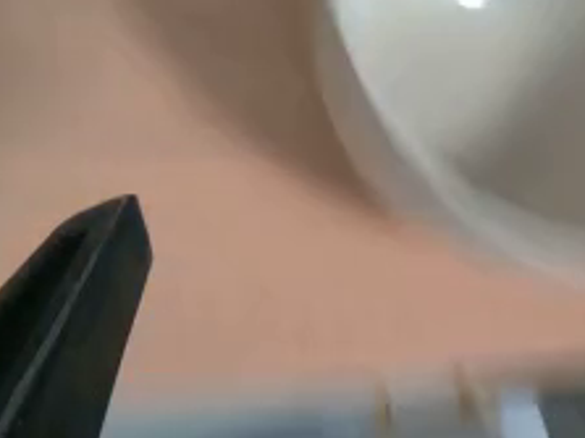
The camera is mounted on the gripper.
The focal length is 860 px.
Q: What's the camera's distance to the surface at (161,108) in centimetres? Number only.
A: 23.0
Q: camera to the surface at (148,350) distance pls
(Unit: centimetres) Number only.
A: 20.7
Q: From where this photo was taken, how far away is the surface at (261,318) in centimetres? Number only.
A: 21.9
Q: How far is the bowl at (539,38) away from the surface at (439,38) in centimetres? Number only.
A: 3.4
